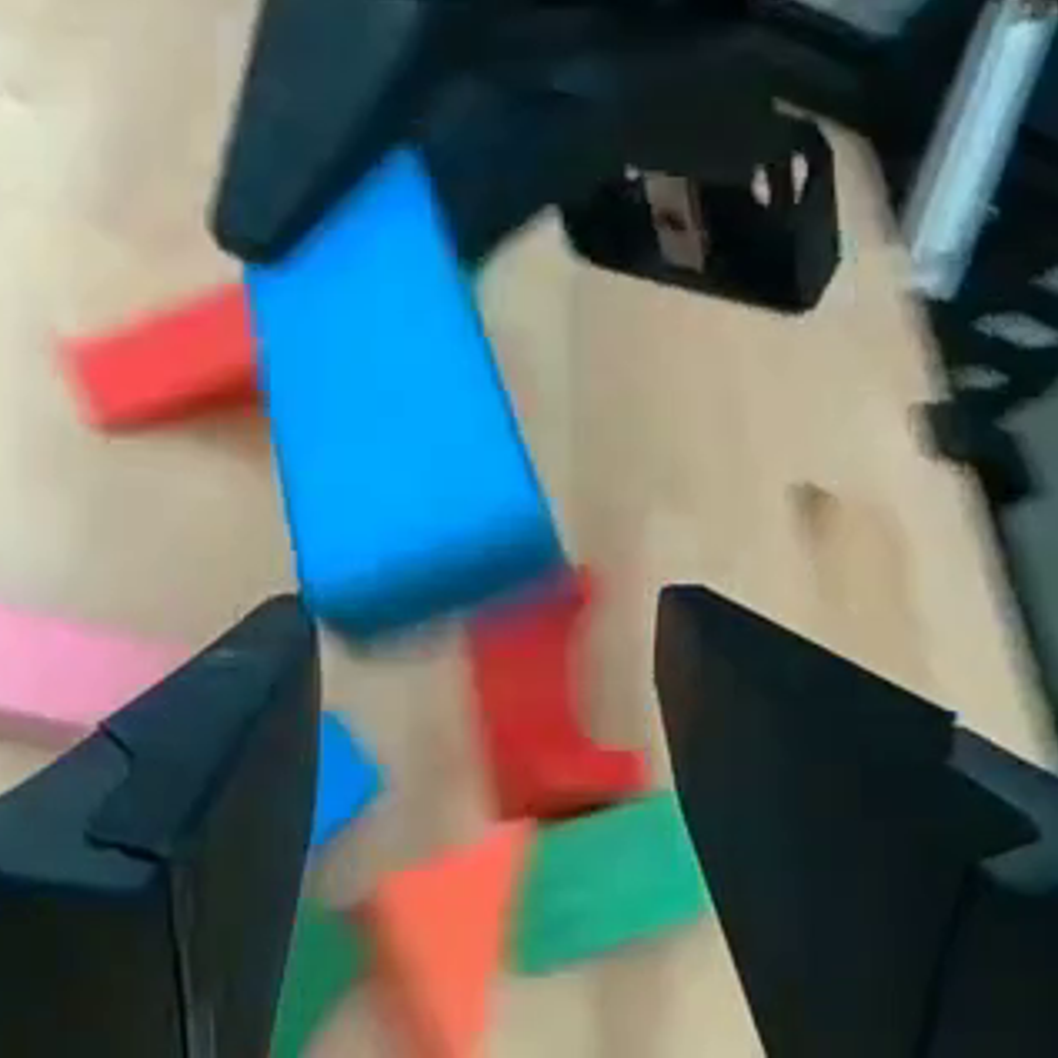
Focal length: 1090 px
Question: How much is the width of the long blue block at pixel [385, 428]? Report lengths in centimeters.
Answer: 2.3 cm

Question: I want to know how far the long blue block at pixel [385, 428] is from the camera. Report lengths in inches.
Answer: Roughly 4.1 in from the viewpoint.

